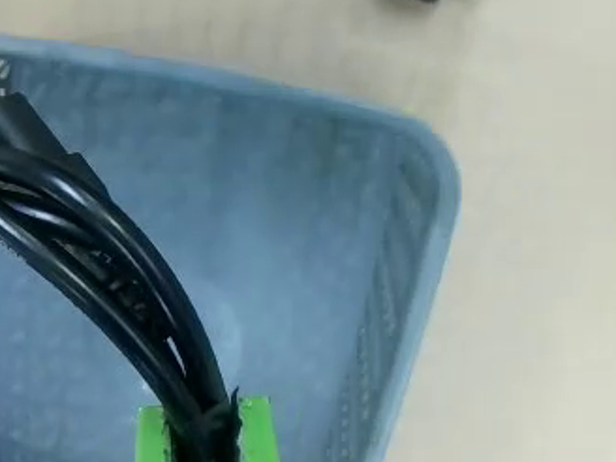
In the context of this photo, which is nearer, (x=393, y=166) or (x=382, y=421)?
(x=382, y=421)

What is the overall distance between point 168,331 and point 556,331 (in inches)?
9.95

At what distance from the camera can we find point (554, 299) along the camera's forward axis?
327 mm

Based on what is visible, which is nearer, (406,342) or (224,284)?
(406,342)

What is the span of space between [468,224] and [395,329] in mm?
116

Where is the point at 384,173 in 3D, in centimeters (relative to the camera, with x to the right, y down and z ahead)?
(3.6, -2.7, 31.6)

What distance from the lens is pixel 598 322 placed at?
327 millimetres

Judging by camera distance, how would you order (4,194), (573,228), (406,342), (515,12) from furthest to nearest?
(573,228), (515,12), (406,342), (4,194)

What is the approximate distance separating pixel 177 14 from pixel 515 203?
18.4cm

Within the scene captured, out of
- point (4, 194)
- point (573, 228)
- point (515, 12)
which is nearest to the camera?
point (4, 194)

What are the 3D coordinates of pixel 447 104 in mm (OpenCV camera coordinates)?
(65, -59, 309)

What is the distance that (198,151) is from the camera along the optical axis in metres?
0.322

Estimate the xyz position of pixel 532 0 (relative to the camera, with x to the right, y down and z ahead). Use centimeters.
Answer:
(10.5, -10.6, 29.2)

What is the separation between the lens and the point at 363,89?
0.311 m

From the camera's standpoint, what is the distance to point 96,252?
0.129 m

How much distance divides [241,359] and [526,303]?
5.87 inches

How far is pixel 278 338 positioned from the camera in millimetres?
343

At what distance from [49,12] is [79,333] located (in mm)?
174

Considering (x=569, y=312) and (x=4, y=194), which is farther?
(x=569, y=312)

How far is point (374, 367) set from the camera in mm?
250

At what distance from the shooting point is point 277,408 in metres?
0.354

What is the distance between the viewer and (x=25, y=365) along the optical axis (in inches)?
14.41

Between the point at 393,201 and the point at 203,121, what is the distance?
0.097 meters
